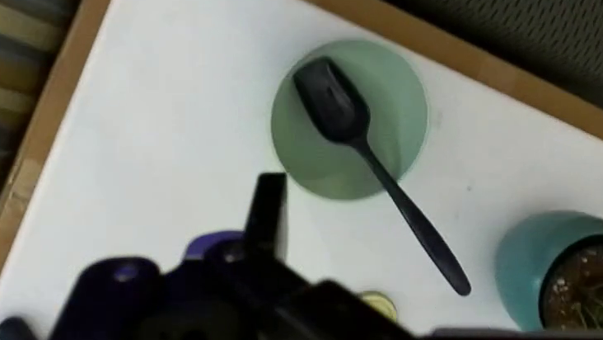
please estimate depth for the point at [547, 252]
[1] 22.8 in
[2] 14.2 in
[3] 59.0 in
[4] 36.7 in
1
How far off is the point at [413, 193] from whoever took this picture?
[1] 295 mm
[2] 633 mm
2
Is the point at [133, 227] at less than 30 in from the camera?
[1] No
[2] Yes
2
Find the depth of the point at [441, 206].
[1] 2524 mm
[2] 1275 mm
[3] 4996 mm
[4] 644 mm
4
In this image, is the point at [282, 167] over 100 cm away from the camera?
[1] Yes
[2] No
2
